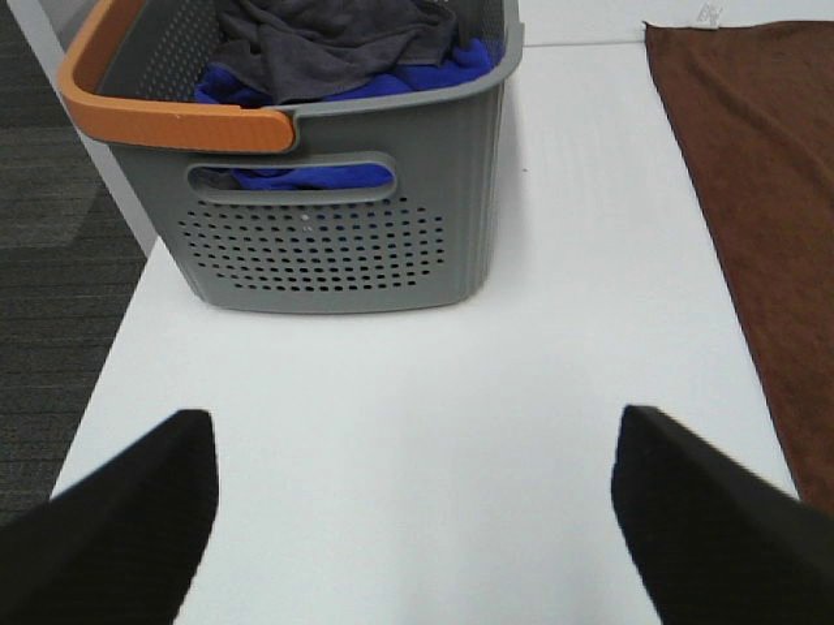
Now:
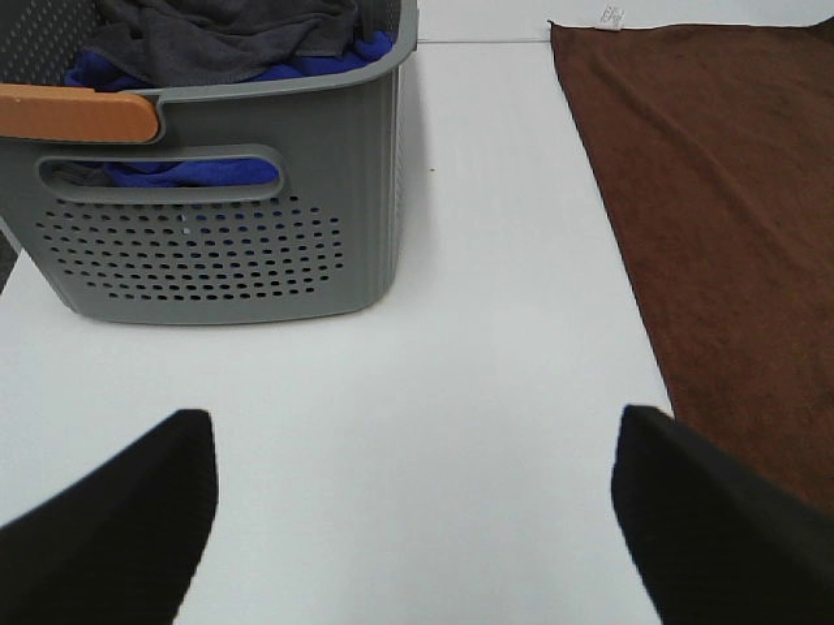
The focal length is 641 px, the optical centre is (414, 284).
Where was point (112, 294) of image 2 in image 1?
[238, 285]
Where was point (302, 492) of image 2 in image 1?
[406, 468]
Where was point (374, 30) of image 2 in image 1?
[470, 38]
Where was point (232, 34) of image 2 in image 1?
[339, 46]
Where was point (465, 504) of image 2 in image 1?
[559, 487]
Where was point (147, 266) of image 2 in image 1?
[270, 260]
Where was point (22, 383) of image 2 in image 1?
[162, 362]
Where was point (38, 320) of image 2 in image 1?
[173, 307]
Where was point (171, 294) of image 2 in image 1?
[288, 286]
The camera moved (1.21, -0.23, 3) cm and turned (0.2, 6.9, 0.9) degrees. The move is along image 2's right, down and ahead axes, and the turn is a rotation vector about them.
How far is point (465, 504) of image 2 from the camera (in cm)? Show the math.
Match in image 1: (559, 487)
Lens distortion: small
Without the rotation = (559, 487) rotated by (-0.2, -6.9, -0.9) degrees = (483, 484)
Shift in y = 484 - 504 = -20 px
Pixels from centre = 484 - 284 = 200 px
Depth = (focal length × move down - pixels from centre × move ahead) / shift = (641 × (-0.23) - 200 × 3) / (-20) = (-147.43 - 600) / (-20) = -747.43 / (-20) = 37.4 cm
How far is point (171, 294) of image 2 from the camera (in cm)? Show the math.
Match in image 1: (288, 286)
Lens distortion: small
Without the rotation = (288, 286) rotated by (-0.2, -6.9, -0.9) degrees = (206, 291)
Shift in x = 206 - 171 = 35 px
Pixels from centre = 206 - 414 = -208 px
Depth = (focal length × move right - pixels from centre × move ahead) / shift = (641 × 1.21 - (-208) × 3) / 35 = (775.61 - (-624)) / 35 = 1399.61 / 35 = 40.0 cm
